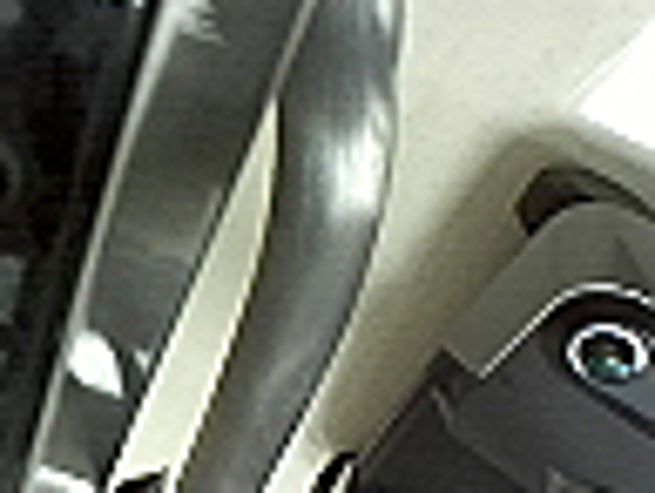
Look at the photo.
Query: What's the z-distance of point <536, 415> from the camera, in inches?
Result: 22.8 inches
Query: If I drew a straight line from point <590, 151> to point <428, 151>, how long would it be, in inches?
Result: 7.2 inches
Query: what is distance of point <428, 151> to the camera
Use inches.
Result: 30.9 inches
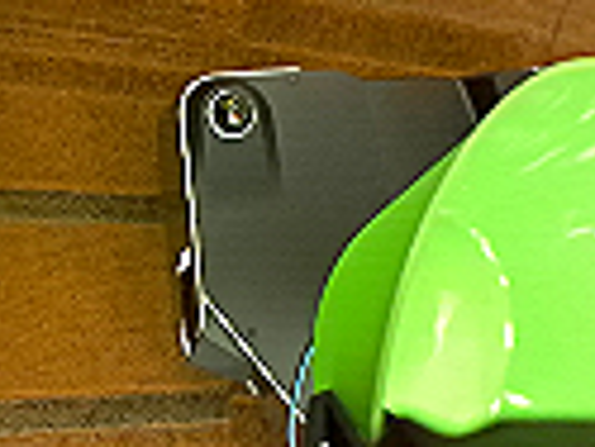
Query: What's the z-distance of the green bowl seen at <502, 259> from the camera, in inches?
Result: 7.3 inches
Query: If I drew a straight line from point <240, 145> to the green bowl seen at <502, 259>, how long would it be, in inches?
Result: 13.4 inches
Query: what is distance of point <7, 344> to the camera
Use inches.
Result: 24.5 inches
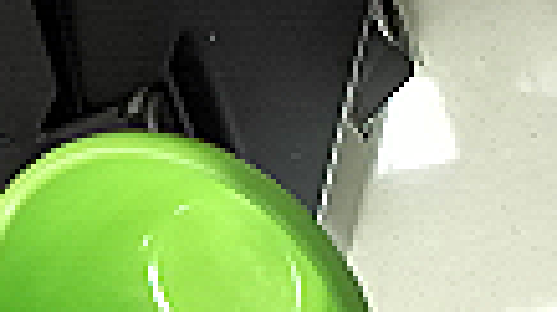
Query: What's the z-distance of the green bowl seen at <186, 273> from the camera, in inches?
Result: 7.1 inches
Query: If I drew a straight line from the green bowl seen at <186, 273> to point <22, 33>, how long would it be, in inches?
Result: 22.8 inches
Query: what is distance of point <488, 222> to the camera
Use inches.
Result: 30.3 inches
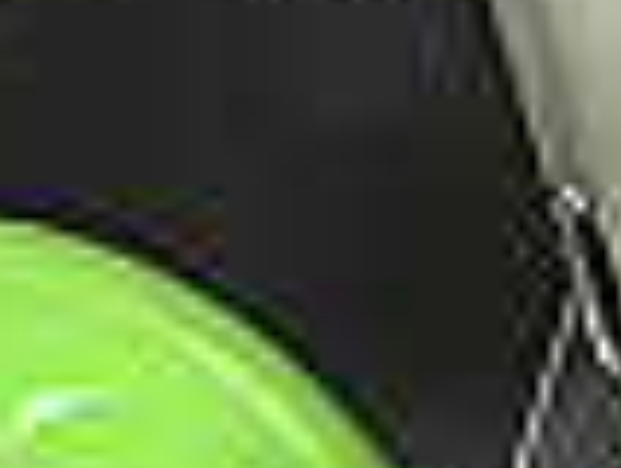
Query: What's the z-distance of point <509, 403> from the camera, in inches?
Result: 16.7 inches
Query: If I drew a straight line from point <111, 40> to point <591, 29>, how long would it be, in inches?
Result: 14.3 inches
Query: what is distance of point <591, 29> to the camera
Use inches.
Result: 28.7 inches
